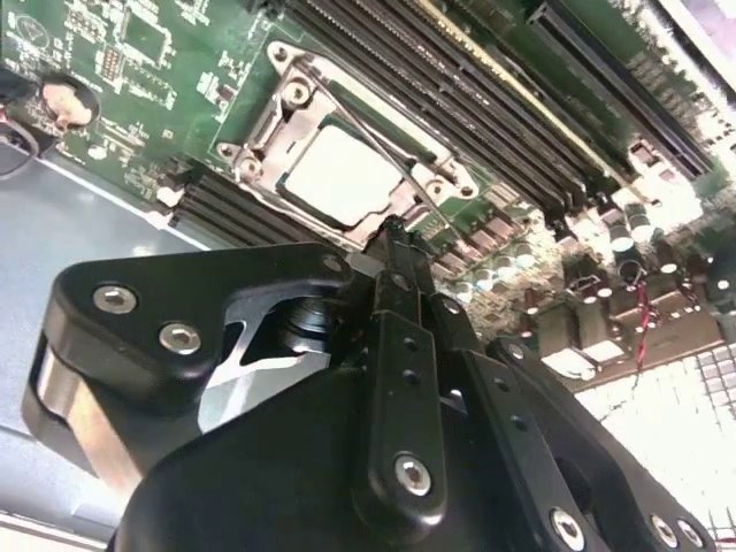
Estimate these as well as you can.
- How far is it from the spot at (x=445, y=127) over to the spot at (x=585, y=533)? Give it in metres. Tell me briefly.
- About 0.147 m.
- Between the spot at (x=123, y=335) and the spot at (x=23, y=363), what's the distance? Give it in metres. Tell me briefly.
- Approximately 0.154 m.
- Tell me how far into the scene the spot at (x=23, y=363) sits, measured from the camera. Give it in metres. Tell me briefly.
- Maybe 0.180 m.
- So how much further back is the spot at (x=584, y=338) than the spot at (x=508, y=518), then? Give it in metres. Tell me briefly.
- Just about 0.163 m.
